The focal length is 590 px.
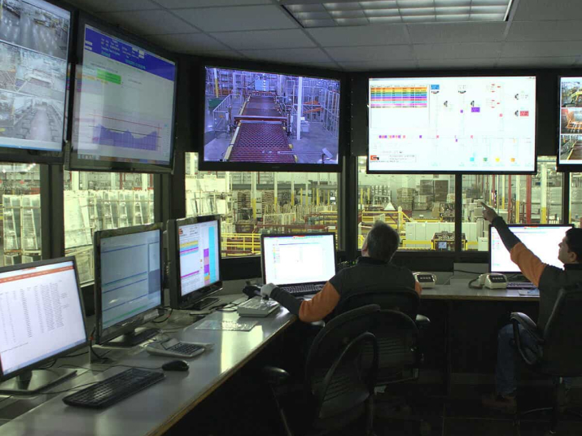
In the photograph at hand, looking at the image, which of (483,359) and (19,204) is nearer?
(19,204)

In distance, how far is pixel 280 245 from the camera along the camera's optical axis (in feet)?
13.1

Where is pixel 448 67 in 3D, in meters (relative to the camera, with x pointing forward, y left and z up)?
(4.52, -1.22, 1.16)

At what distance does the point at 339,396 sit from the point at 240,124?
229 centimetres

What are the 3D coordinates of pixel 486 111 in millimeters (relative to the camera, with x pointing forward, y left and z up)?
(4537, -1513, 829)

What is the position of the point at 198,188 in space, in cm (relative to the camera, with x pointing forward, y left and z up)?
(444, 70, 22)

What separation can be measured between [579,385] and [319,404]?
2638mm

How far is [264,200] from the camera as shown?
4.71m

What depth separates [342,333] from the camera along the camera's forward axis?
239 centimetres

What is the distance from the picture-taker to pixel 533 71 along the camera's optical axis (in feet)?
15.0

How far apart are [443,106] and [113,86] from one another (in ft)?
8.39

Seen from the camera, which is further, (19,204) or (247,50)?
(247,50)

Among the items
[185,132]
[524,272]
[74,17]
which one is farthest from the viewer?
[185,132]

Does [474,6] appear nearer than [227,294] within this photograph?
Yes

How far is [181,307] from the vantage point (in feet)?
10.2

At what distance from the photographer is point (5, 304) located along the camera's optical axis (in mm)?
1894

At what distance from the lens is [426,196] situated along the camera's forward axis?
4834mm

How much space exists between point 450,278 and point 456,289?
0.48 meters

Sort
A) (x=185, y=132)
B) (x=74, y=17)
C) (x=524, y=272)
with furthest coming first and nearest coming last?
(x=185, y=132)
(x=524, y=272)
(x=74, y=17)

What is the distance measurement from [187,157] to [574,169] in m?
2.98

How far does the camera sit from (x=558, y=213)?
4.63 m

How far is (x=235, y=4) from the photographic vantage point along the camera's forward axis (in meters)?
3.07

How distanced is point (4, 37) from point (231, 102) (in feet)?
6.26
